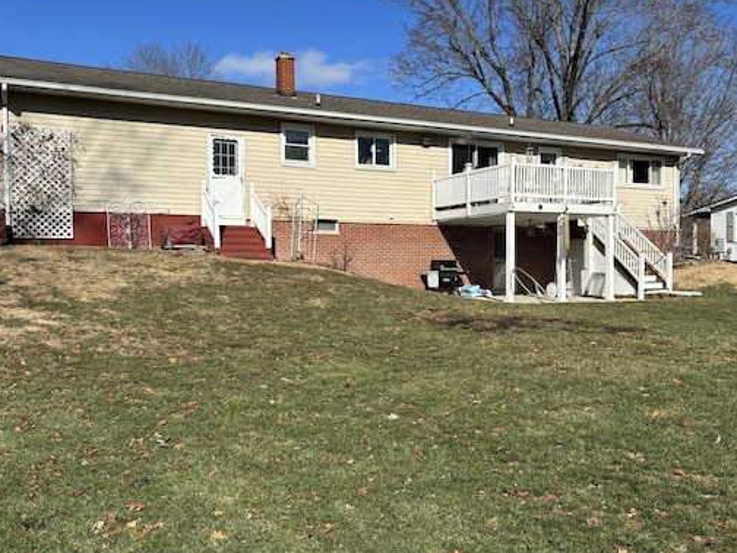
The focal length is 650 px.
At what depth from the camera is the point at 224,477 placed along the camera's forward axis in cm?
475

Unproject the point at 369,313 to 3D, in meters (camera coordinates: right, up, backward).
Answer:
(0.02, -0.62, -10.90)

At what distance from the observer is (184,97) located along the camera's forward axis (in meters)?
15.7

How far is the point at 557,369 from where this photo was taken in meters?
7.71

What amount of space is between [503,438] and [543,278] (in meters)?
15.9

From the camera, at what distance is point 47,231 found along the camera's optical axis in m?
14.8

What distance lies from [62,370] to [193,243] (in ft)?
27.9

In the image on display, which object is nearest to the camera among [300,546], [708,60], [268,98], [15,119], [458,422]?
[300,546]

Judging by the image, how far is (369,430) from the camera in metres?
5.71

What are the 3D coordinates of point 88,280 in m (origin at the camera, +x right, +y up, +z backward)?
(-4.67, -0.06, -11.17)

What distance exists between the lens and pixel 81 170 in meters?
15.2

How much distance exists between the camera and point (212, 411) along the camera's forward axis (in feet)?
20.1

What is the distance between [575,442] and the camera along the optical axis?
538 cm

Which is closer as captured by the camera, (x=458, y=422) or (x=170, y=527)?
(x=170, y=527)

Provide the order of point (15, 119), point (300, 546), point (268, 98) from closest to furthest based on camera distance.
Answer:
point (300, 546), point (15, 119), point (268, 98)

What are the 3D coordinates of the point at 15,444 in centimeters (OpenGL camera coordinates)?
(-276, -131, -526)

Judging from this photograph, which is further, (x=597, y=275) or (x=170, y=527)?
(x=597, y=275)

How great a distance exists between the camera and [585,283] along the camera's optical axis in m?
18.6

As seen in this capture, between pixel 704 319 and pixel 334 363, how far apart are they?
305 inches

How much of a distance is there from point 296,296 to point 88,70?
9768mm

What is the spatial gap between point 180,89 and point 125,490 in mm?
13570

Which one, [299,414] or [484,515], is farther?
[299,414]

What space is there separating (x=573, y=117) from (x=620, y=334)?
1042 inches
